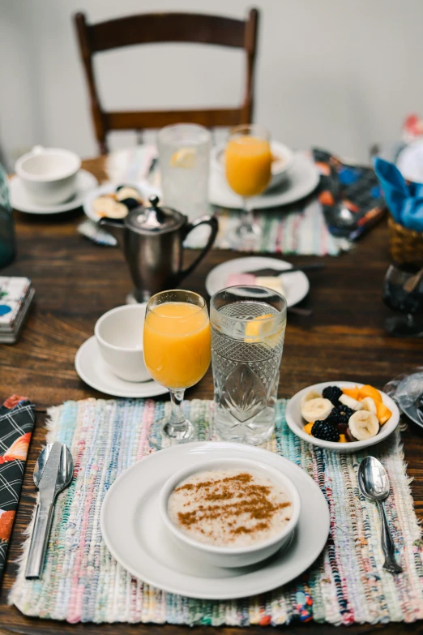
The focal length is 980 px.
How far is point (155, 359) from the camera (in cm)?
105.9
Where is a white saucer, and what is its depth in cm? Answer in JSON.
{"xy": [175, 565], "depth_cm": 93.1}
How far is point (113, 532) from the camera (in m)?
0.957
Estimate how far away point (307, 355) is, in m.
1.242
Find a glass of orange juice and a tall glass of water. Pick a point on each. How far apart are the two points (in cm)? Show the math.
Glass of orange juice: pixel (176, 357), depth ≈ 104.5 cm
Tall glass of water: pixel (245, 361), depth ≈ 109.3 cm
Difference in the image plane ≈ 7.6 cm
Depth difference = 109.3 − 104.5 = 4.8 cm
Total distance = √(difference in the image plane² + depth difference²) = √(7.6² + 4.8²) = 9.0 cm
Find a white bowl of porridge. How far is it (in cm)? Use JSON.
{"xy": [229, 511], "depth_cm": 94.3}
